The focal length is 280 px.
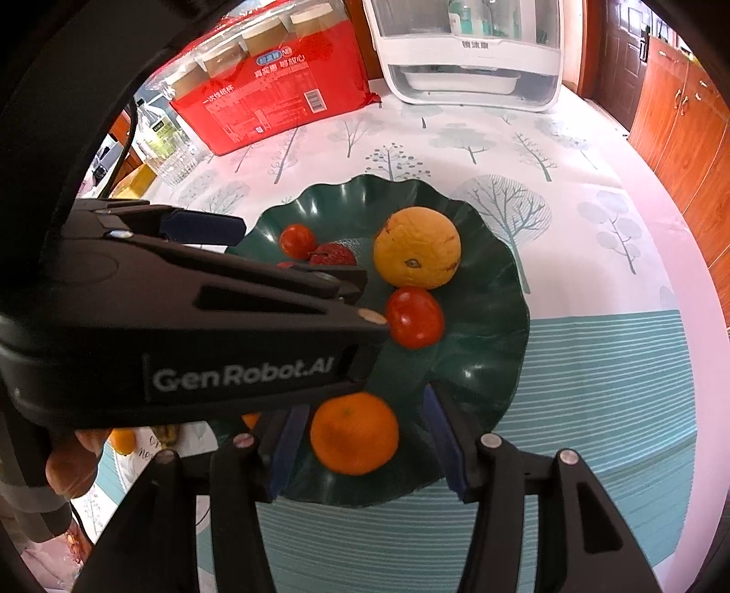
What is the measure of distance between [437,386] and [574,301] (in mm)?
139

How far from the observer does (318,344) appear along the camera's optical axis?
6.1cm

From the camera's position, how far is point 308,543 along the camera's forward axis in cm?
13.6

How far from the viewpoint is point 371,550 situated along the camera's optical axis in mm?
128

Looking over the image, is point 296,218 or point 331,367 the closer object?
point 331,367

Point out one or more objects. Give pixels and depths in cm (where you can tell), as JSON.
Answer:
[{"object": "small orange", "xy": [354, 434], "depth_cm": 11.9}, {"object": "clear bottle", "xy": [169, 146]}, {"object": "plate", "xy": [497, 292], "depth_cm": 15.7}]

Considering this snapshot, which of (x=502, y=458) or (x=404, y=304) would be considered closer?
(x=502, y=458)

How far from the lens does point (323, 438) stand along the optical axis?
12.2cm

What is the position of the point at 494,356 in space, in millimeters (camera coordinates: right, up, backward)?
(71, -24, -142)

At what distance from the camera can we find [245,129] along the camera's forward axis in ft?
1.109

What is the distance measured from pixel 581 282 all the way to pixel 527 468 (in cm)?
16.8

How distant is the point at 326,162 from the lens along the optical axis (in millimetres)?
288

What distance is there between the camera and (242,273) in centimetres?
6.2

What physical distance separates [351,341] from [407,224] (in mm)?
108

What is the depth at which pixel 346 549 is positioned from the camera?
131mm

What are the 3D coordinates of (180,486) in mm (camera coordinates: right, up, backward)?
(-51, -48, -53)

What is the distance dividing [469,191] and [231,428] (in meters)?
0.269

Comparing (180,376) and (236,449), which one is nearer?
(180,376)
